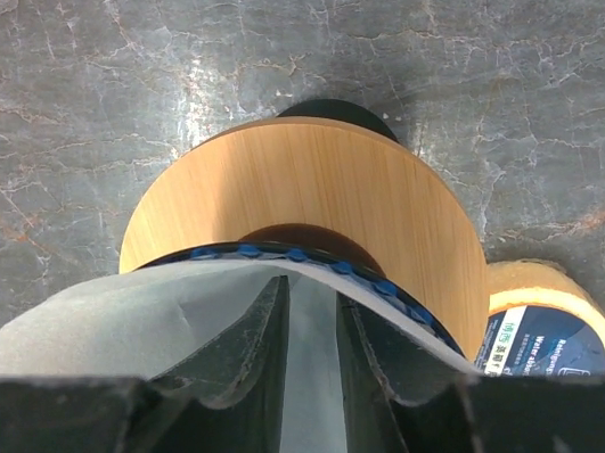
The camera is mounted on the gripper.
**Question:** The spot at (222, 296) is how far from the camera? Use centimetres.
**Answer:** 12.4

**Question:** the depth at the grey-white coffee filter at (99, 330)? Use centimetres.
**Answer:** 12.0

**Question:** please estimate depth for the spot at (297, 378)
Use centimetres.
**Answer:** 14.2

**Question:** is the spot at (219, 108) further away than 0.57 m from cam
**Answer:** No

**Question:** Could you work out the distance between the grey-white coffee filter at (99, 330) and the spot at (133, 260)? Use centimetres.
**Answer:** 4.1

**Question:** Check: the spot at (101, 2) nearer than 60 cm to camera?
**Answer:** Yes

